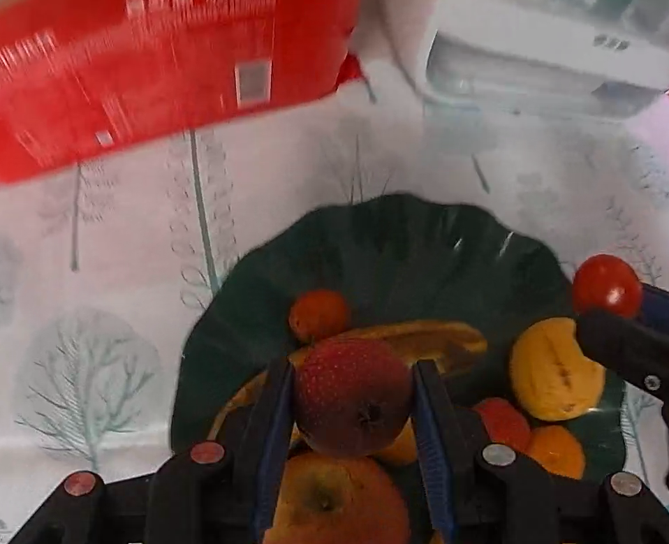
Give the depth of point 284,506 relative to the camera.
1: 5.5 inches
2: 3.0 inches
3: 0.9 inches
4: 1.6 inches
1
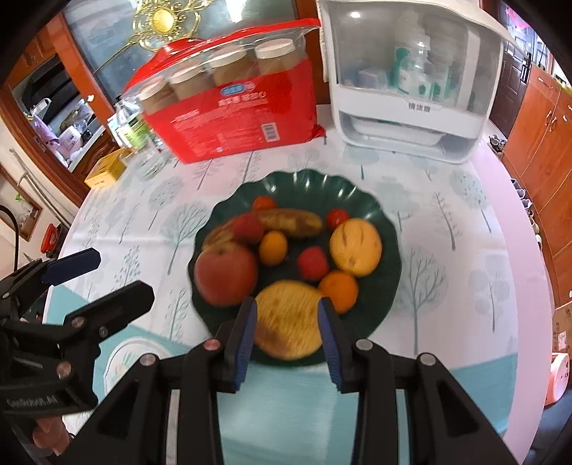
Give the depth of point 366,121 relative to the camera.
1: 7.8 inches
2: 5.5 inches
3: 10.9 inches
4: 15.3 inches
3
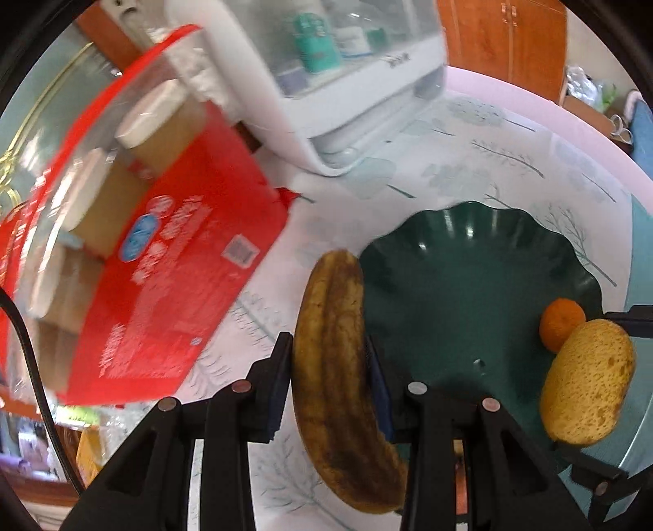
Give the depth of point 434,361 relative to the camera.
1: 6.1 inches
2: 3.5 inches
1
